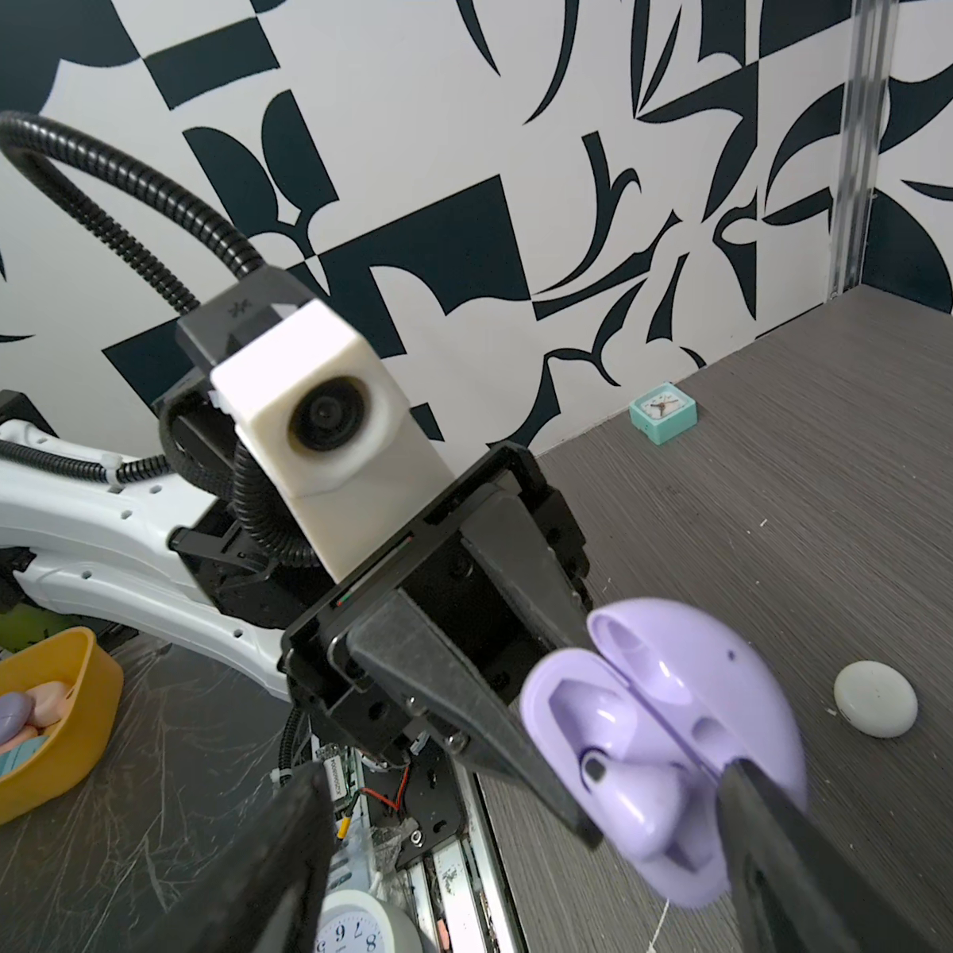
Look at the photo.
- gap fingertips the earbud (millimetres): 20
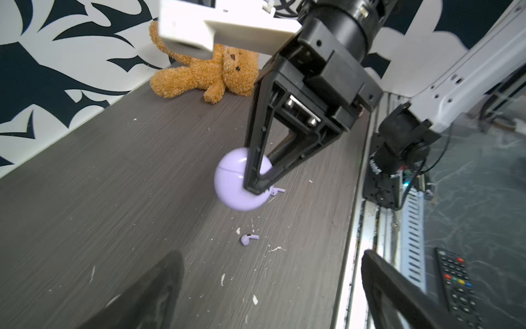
- gap fingertips the lilac stemmed plastic earbud at <247, 237> (millimetres): 254
